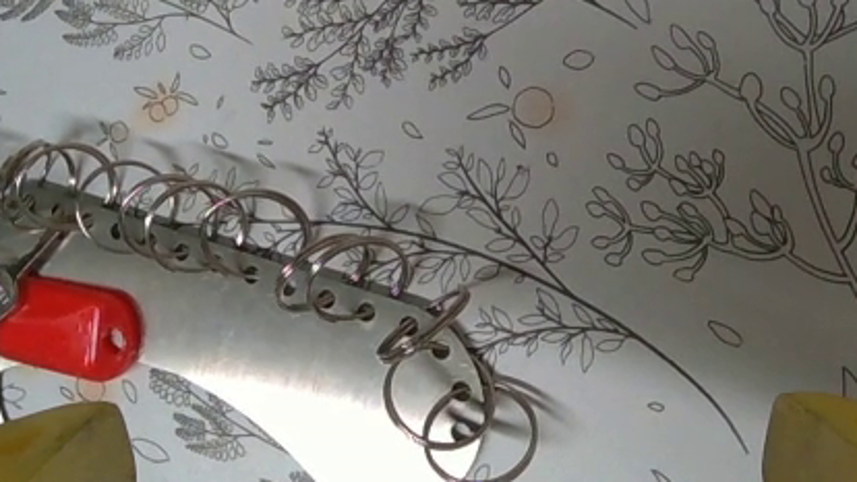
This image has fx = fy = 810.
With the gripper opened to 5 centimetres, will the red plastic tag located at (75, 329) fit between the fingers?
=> yes
